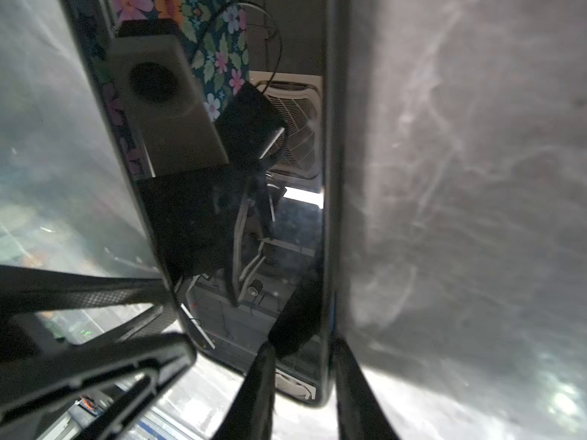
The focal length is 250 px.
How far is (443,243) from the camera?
0.059 meters

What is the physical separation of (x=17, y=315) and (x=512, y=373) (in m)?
0.166

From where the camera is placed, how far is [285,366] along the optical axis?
3.91 inches

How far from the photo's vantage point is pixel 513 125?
44 mm

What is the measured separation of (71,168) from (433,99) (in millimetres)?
150

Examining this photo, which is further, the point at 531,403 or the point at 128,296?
the point at 128,296

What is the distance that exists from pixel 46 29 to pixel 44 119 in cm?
4.0

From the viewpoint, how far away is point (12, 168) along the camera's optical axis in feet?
0.486

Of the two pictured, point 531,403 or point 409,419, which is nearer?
point 531,403

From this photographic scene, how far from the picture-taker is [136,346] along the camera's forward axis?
0.284 ft

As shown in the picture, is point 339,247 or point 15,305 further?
point 15,305

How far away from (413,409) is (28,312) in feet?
0.478

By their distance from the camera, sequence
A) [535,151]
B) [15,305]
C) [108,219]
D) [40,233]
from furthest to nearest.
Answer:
1. [40,233]
2. [108,219]
3. [15,305]
4. [535,151]

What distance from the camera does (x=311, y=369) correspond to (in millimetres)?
95

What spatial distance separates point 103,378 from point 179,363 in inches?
0.89

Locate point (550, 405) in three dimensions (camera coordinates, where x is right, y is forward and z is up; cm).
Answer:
(7.0, 6.7, -4.7)

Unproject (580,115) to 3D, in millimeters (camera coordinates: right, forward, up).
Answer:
(48, 40, 17)

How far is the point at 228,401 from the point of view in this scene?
166mm

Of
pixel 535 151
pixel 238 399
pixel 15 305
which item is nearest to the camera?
pixel 535 151

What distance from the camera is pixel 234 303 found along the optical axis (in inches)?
3.89

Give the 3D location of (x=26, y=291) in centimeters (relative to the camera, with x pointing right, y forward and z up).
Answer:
(-9.8, 9.5, -2.4)

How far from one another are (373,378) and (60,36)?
0.511ft

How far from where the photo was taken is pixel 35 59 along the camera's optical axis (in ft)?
0.311
